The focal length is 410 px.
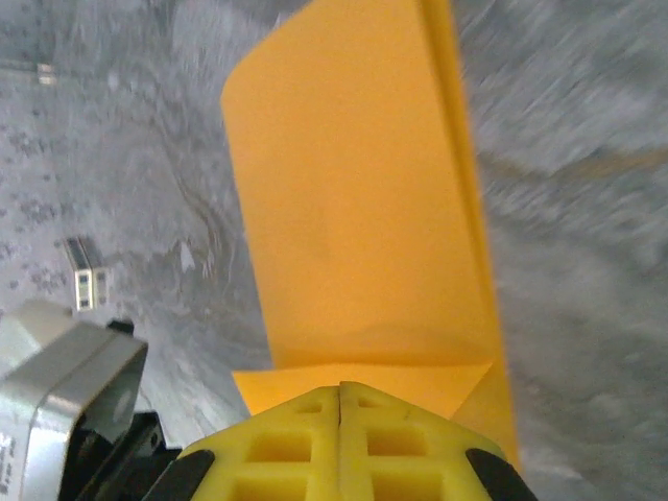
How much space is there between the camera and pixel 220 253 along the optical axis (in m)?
0.199

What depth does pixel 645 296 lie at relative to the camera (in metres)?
0.069

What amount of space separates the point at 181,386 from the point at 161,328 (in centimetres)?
4.6

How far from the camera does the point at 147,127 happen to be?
0.264 metres

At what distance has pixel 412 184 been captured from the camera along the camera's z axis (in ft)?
0.314

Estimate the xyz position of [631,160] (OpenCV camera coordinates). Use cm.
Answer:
(5.0, -1.5, 6.8)

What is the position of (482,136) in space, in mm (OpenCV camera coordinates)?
(32, -25, 88)

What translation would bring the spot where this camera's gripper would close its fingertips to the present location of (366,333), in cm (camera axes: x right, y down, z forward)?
(0.7, -1.3, 1.6)

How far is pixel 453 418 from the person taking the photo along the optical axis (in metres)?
0.099

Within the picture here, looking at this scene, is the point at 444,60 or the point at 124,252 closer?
the point at 444,60

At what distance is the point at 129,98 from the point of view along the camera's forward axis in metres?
0.287

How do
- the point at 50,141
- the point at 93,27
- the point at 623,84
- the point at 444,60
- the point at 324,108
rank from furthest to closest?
1. the point at 50,141
2. the point at 93,27
3. the point at 324,108
4. the point at 444,60
5. the point at 623,84

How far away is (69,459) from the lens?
11.4 cm

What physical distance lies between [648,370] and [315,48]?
118mm

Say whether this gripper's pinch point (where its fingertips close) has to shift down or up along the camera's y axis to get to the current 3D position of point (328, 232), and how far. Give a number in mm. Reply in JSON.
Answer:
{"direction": "up", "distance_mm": 41}

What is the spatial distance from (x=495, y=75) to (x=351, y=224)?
4.7 cm

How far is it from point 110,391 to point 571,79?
0.140m

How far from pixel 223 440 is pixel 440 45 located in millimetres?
93

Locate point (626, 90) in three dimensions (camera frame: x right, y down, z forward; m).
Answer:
(0.049, -0.027, 0.068)

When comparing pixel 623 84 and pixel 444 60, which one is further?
pixel 444 60

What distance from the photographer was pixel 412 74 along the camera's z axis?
98 millimetres

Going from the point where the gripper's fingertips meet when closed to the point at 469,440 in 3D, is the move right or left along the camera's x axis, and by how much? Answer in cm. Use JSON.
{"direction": "right", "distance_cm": 2.1}

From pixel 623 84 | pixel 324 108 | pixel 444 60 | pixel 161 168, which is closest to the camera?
pixel 623 84

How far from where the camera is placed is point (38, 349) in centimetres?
11.7

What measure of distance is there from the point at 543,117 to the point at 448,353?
54 millimetres

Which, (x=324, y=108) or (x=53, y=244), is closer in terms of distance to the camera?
(x=324, y=108)

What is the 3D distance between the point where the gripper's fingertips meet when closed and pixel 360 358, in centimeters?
2.3
